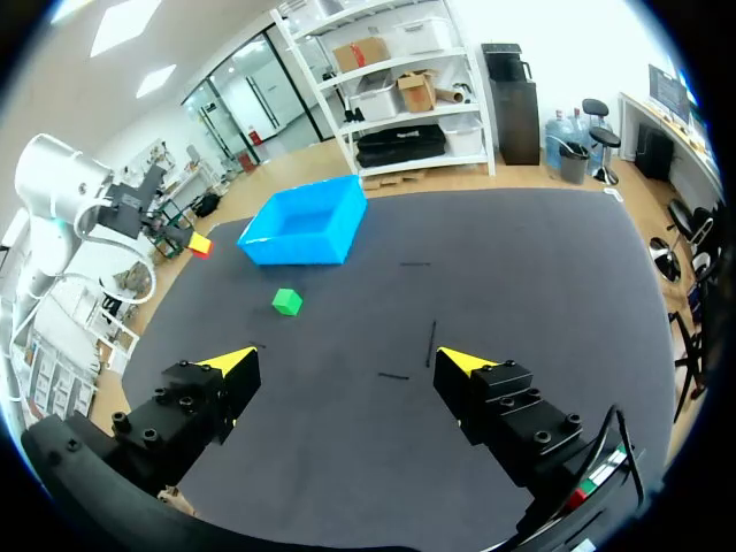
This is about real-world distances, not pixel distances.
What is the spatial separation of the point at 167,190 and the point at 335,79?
357.6 cm

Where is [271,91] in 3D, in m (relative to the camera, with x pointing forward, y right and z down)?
(2.938, -1.314, -2.793)

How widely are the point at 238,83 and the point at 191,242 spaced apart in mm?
4314

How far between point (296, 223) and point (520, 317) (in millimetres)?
481

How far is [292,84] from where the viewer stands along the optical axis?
274.5cm

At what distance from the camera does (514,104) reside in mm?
1125

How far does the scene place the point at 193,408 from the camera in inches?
2.34

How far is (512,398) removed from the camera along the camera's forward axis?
0.066 m

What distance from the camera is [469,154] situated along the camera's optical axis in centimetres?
150.7

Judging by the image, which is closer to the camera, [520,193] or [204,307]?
[520,193]

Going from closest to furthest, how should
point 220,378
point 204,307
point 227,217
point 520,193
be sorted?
point 220,378, point 520,193, point 204,307, point 227,217

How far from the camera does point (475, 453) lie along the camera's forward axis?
0.161 m

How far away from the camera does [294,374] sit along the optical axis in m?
0.299

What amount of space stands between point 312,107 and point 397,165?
2362 millimetres

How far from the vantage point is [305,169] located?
277.2 centimetres

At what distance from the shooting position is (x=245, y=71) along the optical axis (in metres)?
2.662

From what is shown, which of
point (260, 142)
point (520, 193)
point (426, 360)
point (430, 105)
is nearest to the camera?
point (426, 360)

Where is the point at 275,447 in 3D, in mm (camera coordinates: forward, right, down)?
(231, -100, 225)

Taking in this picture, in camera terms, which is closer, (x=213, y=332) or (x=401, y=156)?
(x=213, y=332)

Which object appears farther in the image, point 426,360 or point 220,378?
point 426,360

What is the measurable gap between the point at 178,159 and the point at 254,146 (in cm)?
146.9

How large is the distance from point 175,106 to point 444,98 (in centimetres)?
466.9

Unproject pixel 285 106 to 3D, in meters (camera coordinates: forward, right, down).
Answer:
(3.140, -1.102, -2.571)
